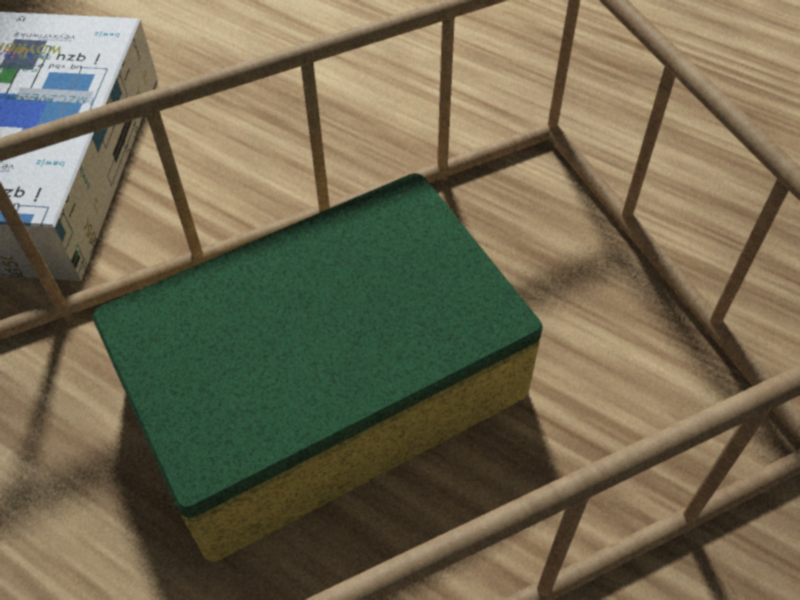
The camera's distance to the sponge at (317, 359) comes out to 245 millimeters.
Along the camera's viewing axis, point (154, 561) is 252 millimeters out.
The Euclidean distance from point (332, 358) to the sponge at (317, 359) measures 4 millimeters.
In the real scene, point (638, 221) and point (583, 49) are separated by 103 millimeters, point to point.
Of the pair point (332, 358) and point (556, 257), the one farther out is point (556, 257).
For point (583, 49) versus point (46, 80), closer to the camera is point (46, 80).
The camera depth at point (638, 221) is 315 millimeters.
